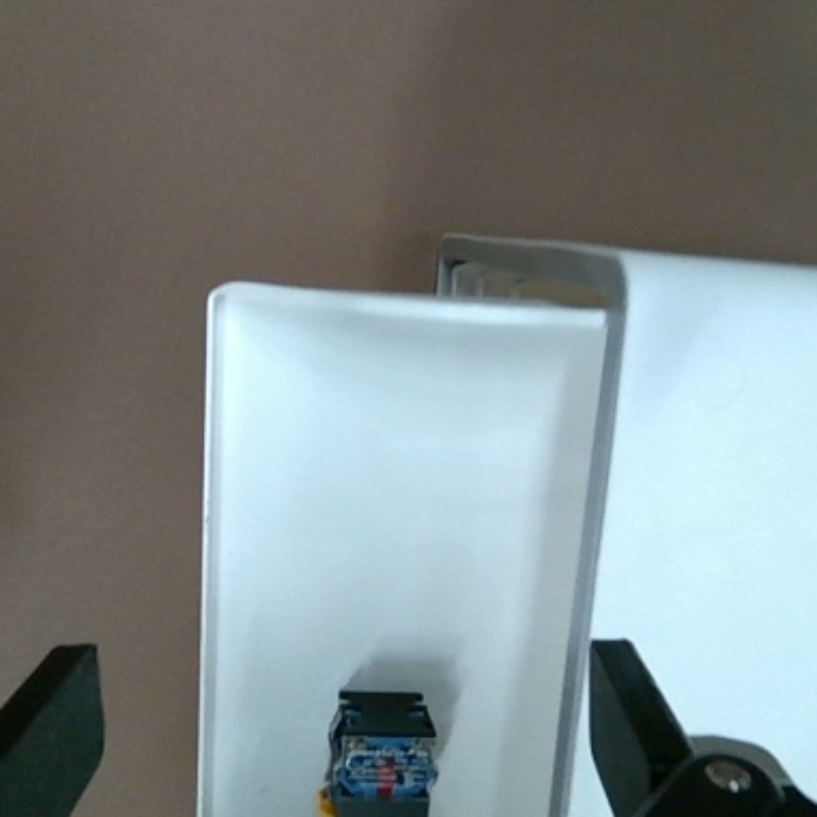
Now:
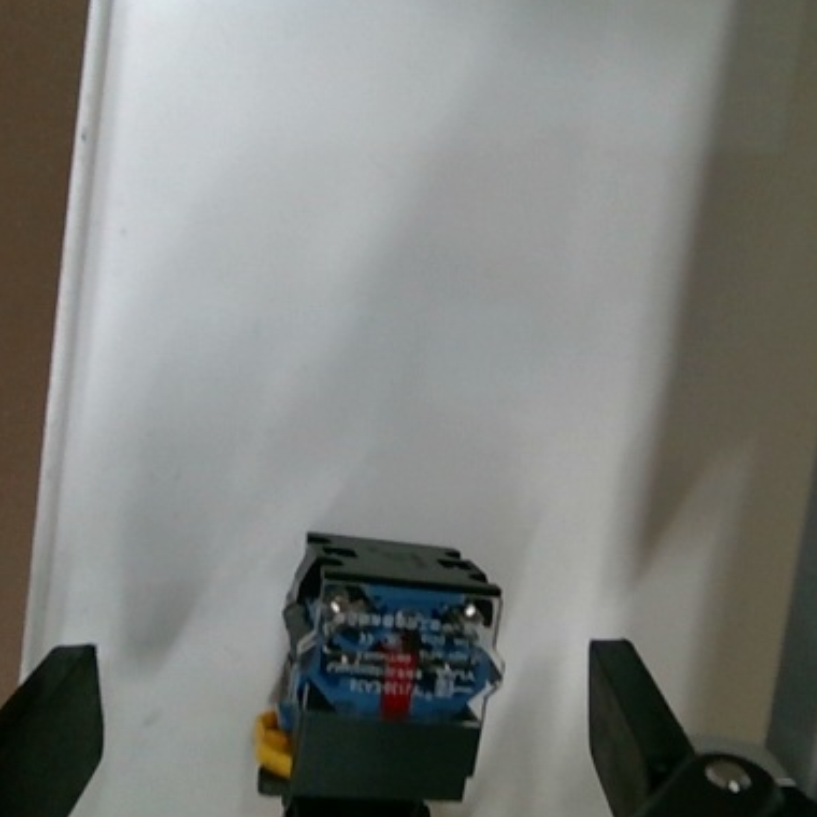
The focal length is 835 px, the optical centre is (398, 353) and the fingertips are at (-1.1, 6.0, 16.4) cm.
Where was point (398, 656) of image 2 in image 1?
[384, 769]
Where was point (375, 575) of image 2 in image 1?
[369, 730]
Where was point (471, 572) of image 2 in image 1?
[425, 719]
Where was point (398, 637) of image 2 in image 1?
[383, 760]
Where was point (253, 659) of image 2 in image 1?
[314, 758]
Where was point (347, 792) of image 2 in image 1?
out of view
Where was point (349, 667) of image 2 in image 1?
[359, 775]
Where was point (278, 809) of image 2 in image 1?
out of view
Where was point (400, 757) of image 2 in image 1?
[391, 816]
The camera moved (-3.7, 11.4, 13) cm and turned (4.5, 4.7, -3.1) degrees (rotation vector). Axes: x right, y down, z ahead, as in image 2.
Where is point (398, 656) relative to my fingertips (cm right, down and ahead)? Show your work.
Match in image 1: (384, 769)
Lens distortion: small
Corrected for the turn = (384, 769) rotated by (-4.5, -4.7, 3.1) degrees = (288, 854)
Parallax in y = 854 - 656 = 198 px
Pixels from centre = 854 - 353 = 501 px
Depth = (focal length · move down - pixels from centre · move ahead) / parallax = (835 · 11.4 - 501 · 13) / 198 = (9519 - 6513) / 198 = 3006 / 198 = 15.2 cm
Right of the camera = (x - centre x) · depth / focal length = (398 - 398) · 15.2 / 835 = 0.0 cm
Down from the camera = (y - centre y) · depth / focal length = (656 - 353) · 15.2 / 835 = 5.5 cm
Offset = (right, down, depth) - fingertips = (0.0, 5.5, 15.2) - (-1.1, 6.0, 16.4) = (1.1, -0.5, -1.2) cm
If I closed now, would that point be between the fingertips? yes
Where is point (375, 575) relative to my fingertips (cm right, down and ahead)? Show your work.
Match in image 1: (369, 730)
Lens distortion: small
Corrected for the turn = (369, 730) rotated by (-4.5, -4.7, 3.1) degrees = (274, 811)
Parallax in y = 811 - 575 = 236 px
Pixels from centre = 811 - 353 = 458 px
Depth = (focal length · move down - pixels from centre · move ahead) / parallax = (835 · 11.4 - 458 · 13) / 236 = (9519 - 5954) / 236 = 3565 / 236 = 15.1 cm
Right of the camera = (x - centre x) · depth / focal length = (375 - 398) · 15.1 / 835 = -0.4 cm
Down from the camera = (y - centre y) · depth / focal length = (575 - 353) · 15.1 / 835 = 4.0 cm
Offset = (right, down, depth) - fingertips = (-0.4, 4.0, 15.1) - (-1.1, 6.0, 16.4) = (0.7, -2.0, -1.3) cm
If I closed now, would that point be between the fingertips? no
